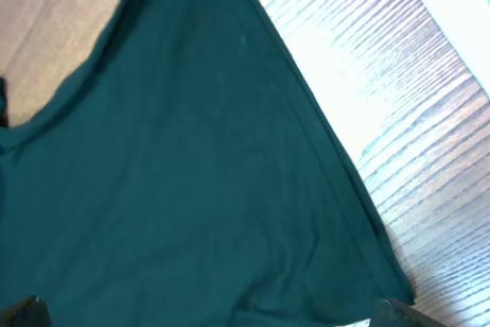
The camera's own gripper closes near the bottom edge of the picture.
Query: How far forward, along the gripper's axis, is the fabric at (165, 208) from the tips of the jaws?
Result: Around 27.3 cm.
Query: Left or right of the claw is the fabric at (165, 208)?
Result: Left.
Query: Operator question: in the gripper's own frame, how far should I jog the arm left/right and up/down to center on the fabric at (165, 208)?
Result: 5.1 cm left and 11.0 cm down.
